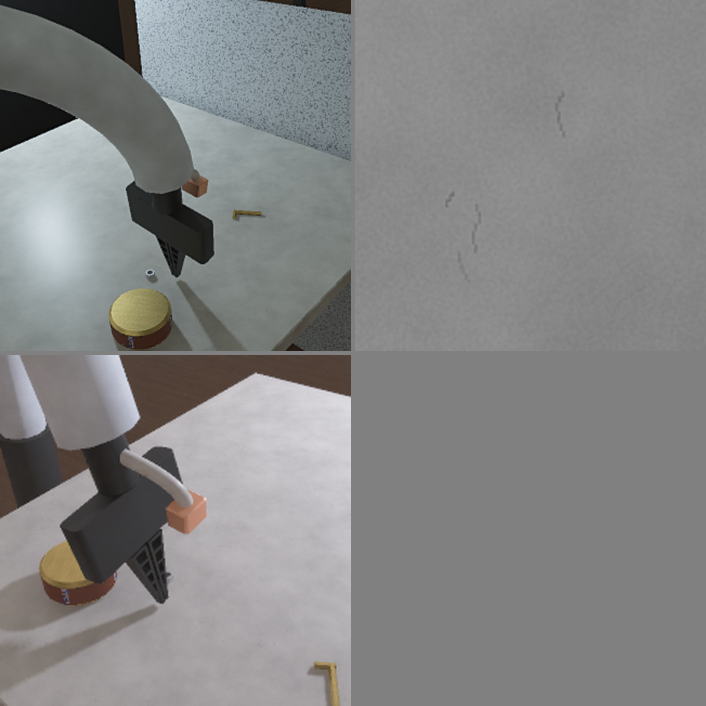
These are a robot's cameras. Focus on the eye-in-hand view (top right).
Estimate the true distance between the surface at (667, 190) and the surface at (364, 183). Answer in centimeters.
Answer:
5.8
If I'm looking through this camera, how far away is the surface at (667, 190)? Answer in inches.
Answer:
5.2
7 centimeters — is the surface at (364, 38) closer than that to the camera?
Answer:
no
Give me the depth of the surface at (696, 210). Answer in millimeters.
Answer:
132
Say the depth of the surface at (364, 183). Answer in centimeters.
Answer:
13.7
